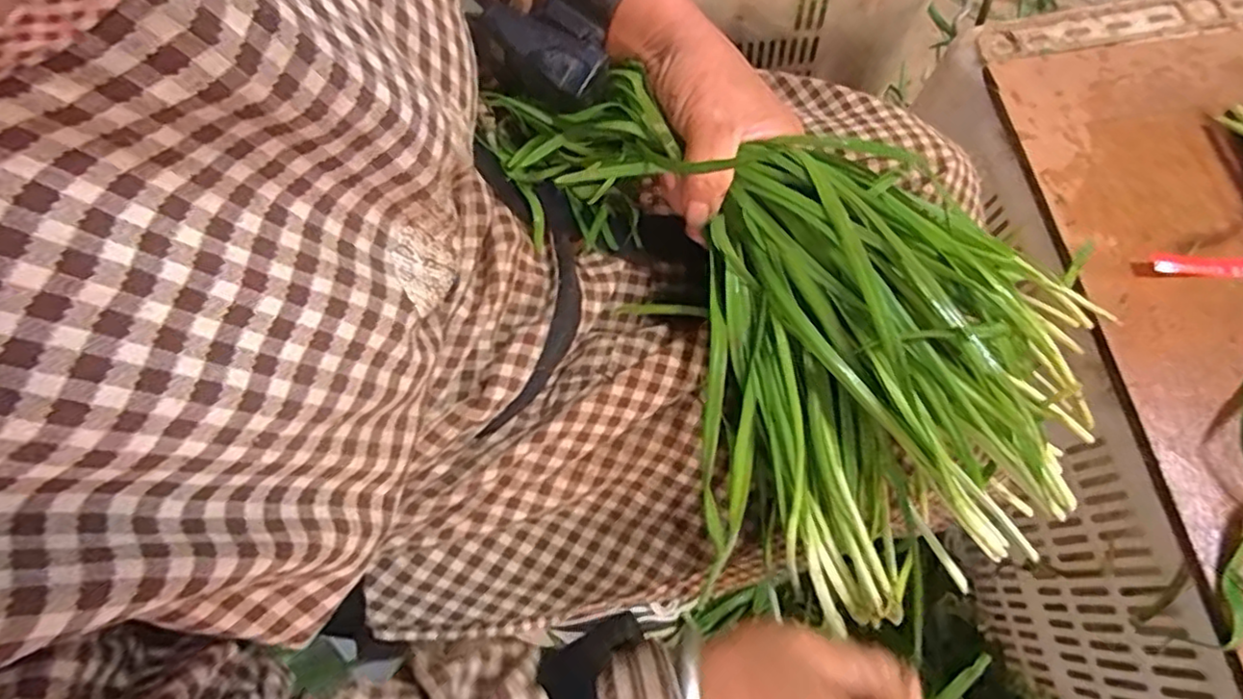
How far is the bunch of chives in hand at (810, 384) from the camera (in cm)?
33.8
